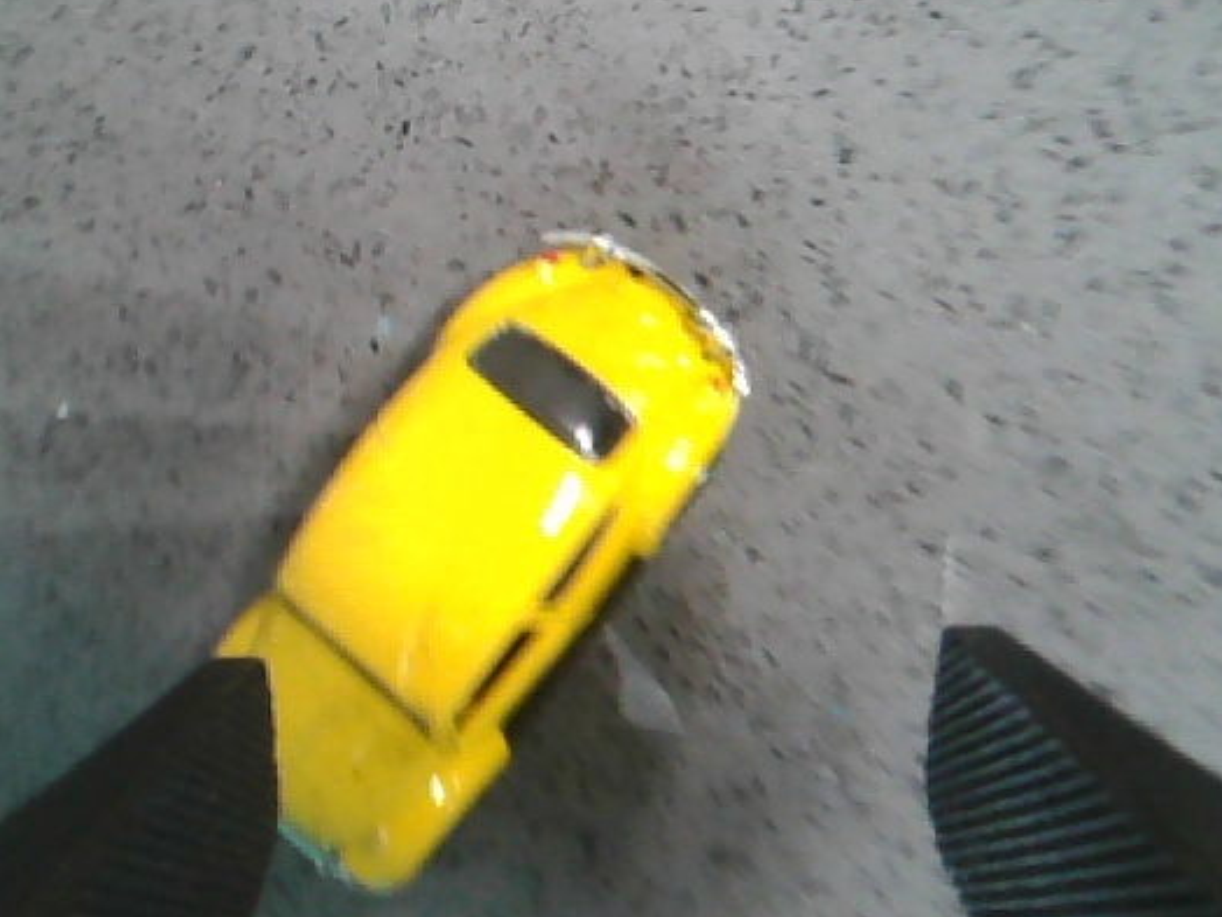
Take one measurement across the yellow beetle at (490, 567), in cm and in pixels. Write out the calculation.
Actual size ≈ 4.7 cm
Endpoints: (343, 464), (582, 631)
Size in pixels = √((582 − 343)² + (631 − 464)²) = 292 px
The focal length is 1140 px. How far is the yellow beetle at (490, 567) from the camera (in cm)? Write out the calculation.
Depth = focal length × actual size / size in pixels = 1140 × 4.7 / 292 = 18.3 cm
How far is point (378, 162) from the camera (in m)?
0.210
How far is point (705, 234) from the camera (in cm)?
19.7
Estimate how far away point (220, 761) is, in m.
0.094
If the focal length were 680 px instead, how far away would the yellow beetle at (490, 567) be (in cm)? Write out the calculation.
Depth = focal length × actual size / size in pixels = 680 × 4.7 / 292 = 10.9 cm
